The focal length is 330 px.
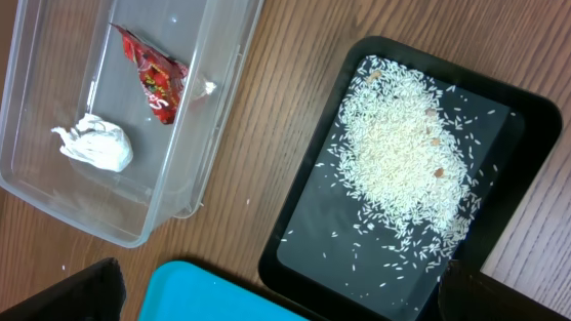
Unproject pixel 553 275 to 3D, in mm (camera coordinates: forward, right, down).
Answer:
(326, 260, 112)

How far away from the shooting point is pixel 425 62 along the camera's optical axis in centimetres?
31.2

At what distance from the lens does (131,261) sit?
1.424 feet

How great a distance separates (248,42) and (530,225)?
33.9 centimetres

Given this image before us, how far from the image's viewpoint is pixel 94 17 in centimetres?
37.3

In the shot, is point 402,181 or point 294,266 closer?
point 402,181

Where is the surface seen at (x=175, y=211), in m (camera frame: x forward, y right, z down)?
(0.376, -0.125, 0.058)

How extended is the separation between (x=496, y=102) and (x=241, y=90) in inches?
10.08

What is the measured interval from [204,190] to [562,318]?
35.9 cm

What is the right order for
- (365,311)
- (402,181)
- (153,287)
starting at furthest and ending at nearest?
(153,287) → (365,311) → (402,181)

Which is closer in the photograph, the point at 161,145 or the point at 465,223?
the point at 465,223

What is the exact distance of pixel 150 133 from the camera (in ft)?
1.306

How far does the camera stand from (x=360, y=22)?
1.095ft

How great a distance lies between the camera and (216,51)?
32.2cm

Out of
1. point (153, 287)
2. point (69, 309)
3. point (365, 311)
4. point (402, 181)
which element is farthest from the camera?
point (153, 287)

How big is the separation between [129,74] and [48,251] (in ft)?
0.935

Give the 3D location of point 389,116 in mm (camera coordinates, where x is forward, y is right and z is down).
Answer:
(337, 105, -45)

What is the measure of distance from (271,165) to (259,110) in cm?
6.3

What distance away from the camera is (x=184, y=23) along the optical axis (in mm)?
367

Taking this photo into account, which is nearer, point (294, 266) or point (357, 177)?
point (357, 177)

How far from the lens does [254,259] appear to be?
39.4 cm

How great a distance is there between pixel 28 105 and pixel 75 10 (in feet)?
0.364

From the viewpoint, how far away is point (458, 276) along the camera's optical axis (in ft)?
0.285
